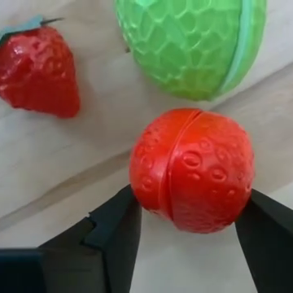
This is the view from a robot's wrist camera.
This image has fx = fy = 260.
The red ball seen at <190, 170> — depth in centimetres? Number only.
7.5
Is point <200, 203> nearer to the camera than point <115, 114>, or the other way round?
point <200, 203>
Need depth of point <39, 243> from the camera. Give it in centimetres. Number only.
12.2
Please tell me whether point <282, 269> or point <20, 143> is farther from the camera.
point <20, 143>
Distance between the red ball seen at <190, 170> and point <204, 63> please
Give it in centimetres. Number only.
3.3
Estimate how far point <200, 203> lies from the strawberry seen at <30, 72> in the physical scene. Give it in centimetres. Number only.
6.8
